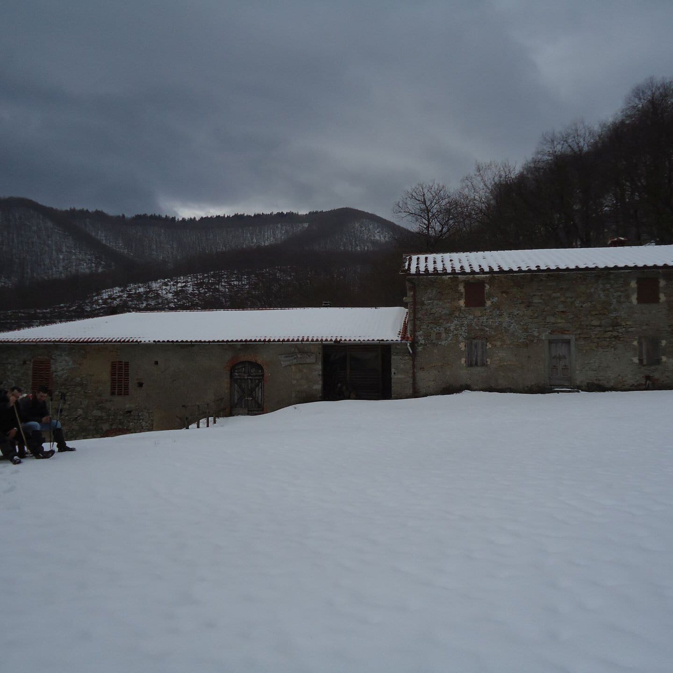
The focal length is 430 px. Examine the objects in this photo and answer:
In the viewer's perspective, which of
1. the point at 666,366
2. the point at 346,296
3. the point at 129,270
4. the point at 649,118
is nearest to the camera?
the point at 666,366

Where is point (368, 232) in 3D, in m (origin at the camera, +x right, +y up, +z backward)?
(4.93, 16.25, -67.69)

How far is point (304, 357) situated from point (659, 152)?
26.9 meters

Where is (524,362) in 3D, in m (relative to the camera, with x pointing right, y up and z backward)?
(6.27, -0.87, -14.48)

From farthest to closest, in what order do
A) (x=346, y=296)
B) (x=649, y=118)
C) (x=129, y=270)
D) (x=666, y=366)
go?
(x=129, y=270) > (x=346, y=296) > (x=649, y=118) > (x=666, y=366)

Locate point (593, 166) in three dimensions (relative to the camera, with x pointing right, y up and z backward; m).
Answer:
(17.98, 11.87, -30.27)

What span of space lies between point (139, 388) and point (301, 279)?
36.1 m

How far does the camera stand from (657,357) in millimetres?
14016

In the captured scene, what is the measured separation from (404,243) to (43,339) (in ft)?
88.3

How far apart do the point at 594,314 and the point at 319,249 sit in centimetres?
5484

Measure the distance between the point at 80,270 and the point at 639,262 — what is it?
66518mm

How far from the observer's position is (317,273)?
173 feet

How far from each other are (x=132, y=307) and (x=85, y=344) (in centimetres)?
2796

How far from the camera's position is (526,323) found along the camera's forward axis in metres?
14.5

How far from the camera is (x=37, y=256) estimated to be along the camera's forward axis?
63969 mm

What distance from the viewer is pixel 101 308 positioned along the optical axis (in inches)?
1711

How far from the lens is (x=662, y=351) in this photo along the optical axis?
14016 millimetres

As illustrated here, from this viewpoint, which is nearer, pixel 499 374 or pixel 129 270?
pixel 499 374

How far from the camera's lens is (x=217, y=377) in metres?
15.5

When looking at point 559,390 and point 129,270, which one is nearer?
point 559,390

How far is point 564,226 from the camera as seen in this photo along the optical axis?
30.5 metres

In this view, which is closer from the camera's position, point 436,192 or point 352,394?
point 352,394

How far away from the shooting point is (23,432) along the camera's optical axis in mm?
7703
